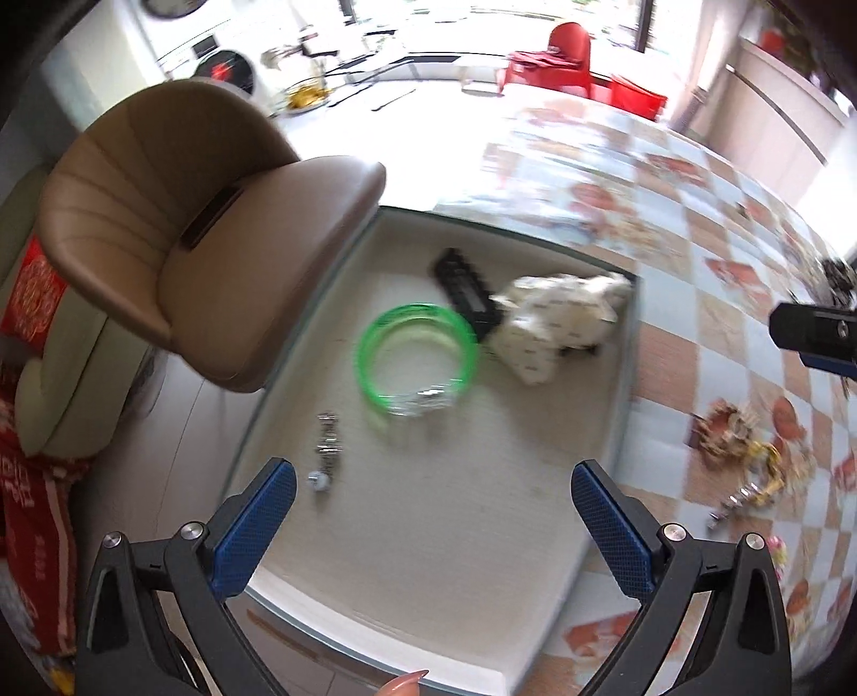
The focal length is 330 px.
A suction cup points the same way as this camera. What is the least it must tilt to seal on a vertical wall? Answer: about 65°
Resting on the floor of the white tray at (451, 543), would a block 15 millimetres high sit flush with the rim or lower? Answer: yes
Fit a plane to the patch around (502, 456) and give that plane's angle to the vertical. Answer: about 89°
